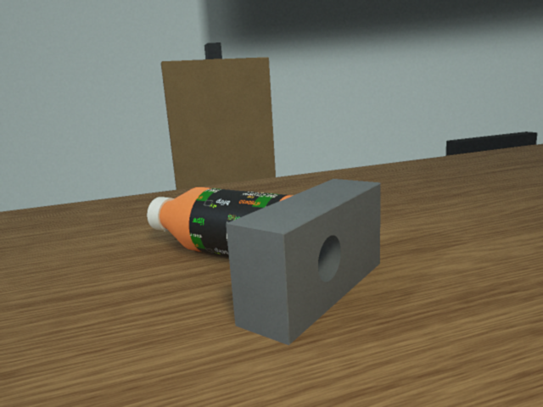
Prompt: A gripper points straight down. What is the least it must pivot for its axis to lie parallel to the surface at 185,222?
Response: ~12°

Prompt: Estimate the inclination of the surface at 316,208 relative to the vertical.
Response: ~90°

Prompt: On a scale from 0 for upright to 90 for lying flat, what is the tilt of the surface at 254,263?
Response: ~0°

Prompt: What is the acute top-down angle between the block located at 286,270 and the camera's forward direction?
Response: ~37°

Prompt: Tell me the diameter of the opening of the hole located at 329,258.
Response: ~2.8cm

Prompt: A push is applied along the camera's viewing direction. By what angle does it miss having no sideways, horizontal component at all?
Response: ~75°

